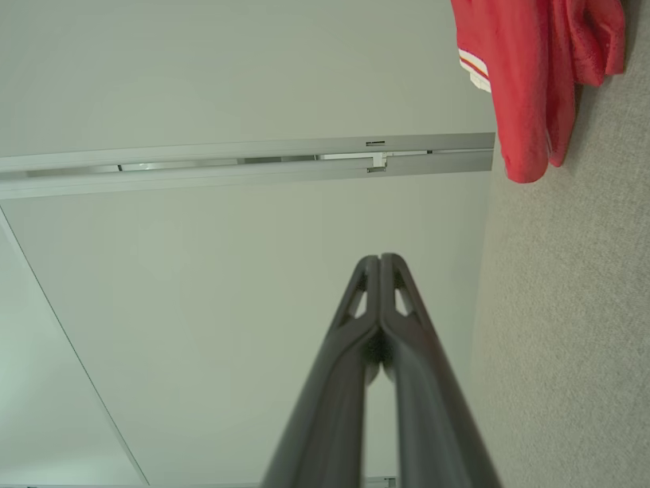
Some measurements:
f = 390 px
Range to pixel (x=591, y=184)?
a. 7.3 inches
b. 4.4 inches
a. 7.3 inches
hey which is further back, pixel (x=588, y=410) or pixel (x=436, y=202)
a. pixel (x=588, y=410)
b. pixel (x=436, y=202)
b. pixel (x=436, y=202)
How far do you reckon pixel (x=228, y=298) is from pixel (x=217, y=311)?
a. 1.6 inches
b. 0.6 inches
c. 2.7 inches
d. 1.0 inches
a. 1.6 inches
How far does pixel (x=228, y=298) lie from the point of view of this shot?
a. 93.6 inches
b. 32.7 inches
c. 55.3 inches
d. 19.3 inches
b. 32.7 inches
Give me the depth of pixel (x=554, y=135).
a. 5.6 inches
b. 7.9 inches
b. 7.9 inches
How far away from the viewer does pixel (x=217, y=311) sit?
a. 33.4 inches
b. 64.7 inches
c. 125.3 inches
a. 33.4 inches
